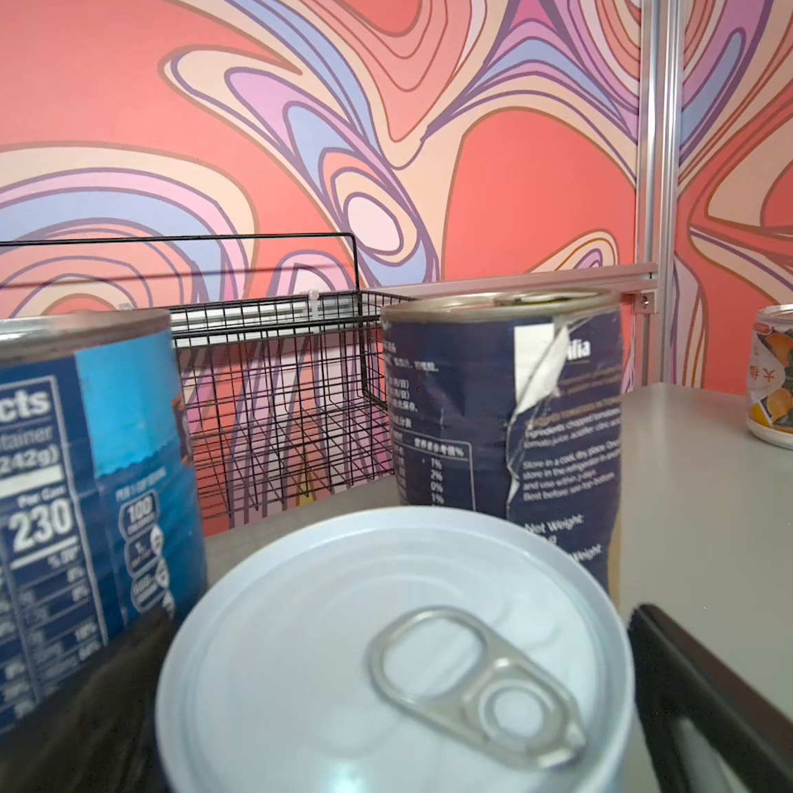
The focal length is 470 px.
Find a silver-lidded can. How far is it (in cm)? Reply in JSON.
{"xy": [505, 365], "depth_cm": 11.7}
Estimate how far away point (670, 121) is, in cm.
55.5
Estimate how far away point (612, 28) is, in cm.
54.0
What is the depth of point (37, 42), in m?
0.323
